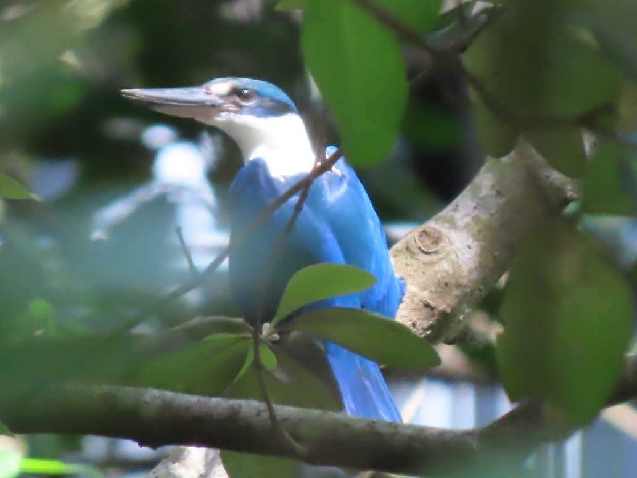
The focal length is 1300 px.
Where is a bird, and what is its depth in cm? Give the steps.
Pixel: (304, 237)
Endpoints: (216, 79), (399, 420)
Apparent size = √((399 - 216)² + (420 - 79)²) = 387 px
Actual size ≈ 17.5 cm
Distance from the camera = focal length × actual size / apparent size = 1300 × 17.5 / 387 = 58.8 cm
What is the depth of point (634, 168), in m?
0.28
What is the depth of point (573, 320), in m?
0.27
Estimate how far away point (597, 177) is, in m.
0.28
